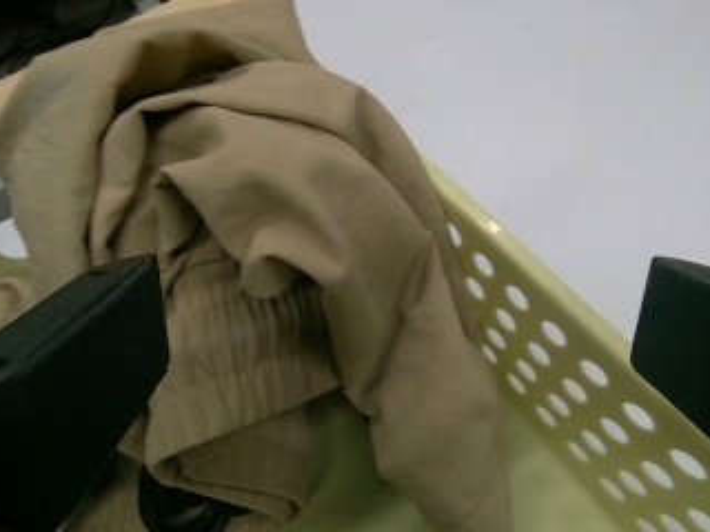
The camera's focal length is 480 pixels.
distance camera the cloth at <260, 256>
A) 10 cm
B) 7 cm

A) 10 cm

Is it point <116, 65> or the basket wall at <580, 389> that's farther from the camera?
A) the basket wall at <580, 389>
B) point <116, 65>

A) the basket wall at <580, 389>

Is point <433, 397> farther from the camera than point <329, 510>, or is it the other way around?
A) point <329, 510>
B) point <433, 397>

A) point <329, 510>

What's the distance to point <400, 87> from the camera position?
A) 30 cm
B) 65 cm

A) 30 cm

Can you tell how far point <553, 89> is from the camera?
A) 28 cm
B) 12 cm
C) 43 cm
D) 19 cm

A) 28 cm

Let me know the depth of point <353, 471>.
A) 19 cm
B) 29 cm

A) 19 cm

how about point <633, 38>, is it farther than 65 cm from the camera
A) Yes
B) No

B) No

